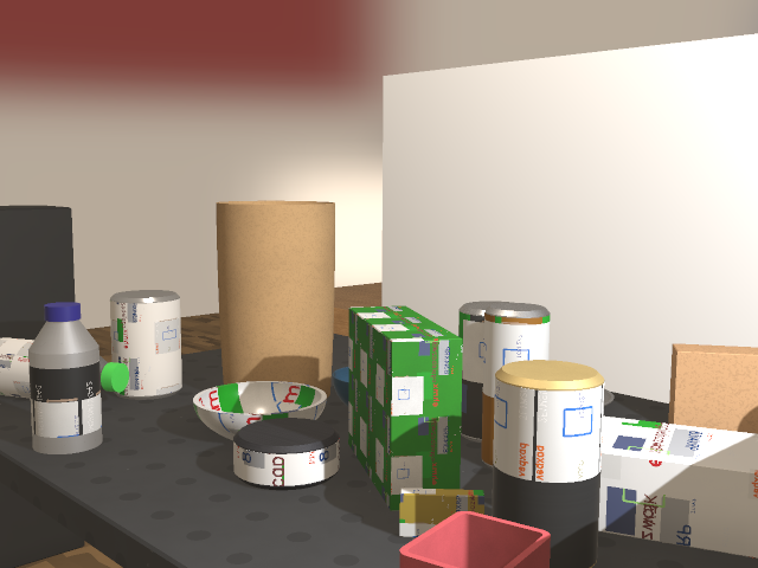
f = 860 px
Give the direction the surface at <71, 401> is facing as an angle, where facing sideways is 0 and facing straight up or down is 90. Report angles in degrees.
0°

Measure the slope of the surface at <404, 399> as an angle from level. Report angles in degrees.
90°

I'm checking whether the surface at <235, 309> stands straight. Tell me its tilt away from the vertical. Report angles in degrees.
1°

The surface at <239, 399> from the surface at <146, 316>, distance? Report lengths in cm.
14.6 centimetres

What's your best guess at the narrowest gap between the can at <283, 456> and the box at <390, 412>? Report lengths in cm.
2.0 centimetres

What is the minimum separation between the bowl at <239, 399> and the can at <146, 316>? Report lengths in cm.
10.8 centimetres

